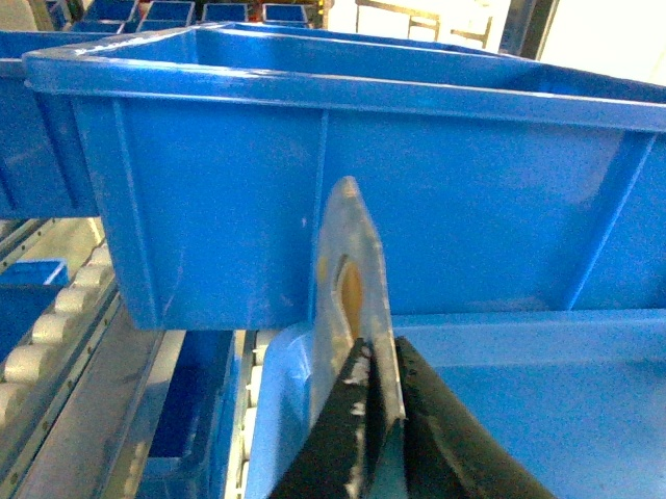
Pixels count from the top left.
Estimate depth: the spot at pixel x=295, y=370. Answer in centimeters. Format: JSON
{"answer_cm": 26.3}
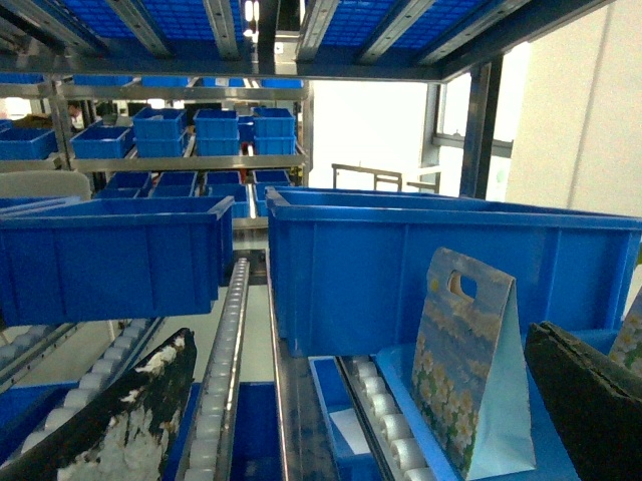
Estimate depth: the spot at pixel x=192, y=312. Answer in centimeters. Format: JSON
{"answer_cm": 66.3}
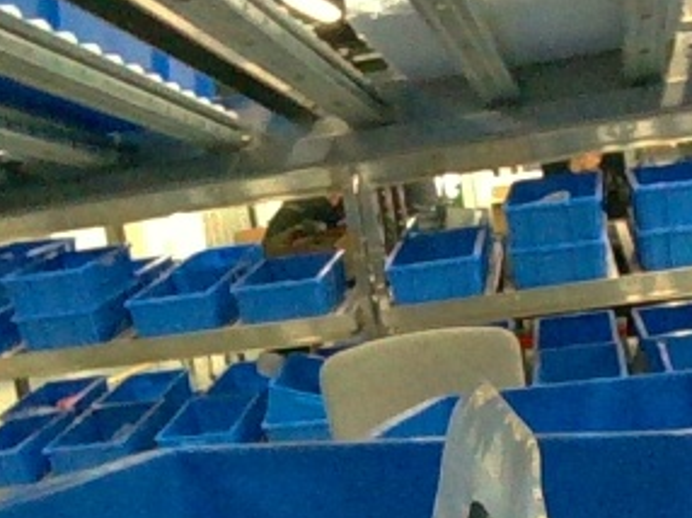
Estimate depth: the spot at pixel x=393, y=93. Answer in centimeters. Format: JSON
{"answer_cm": 103.7}
